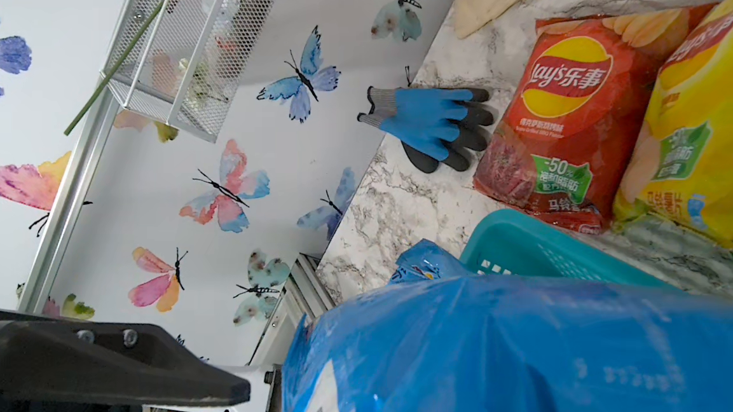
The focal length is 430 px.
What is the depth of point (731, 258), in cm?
33.0
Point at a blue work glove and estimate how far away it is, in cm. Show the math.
Position in the image: (435, 119)
Edge pixels: (424, 171), (425, 88)
Size in the image = √((425 - 424)² + (171 - 88)²) = 83 px
True size ≈ 11.5 cm
Distance from the camera = focal length · true size / size in the image = 430 · 11.5 / 83 = 59.6 cm
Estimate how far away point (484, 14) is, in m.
0.599
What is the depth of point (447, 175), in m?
0.582
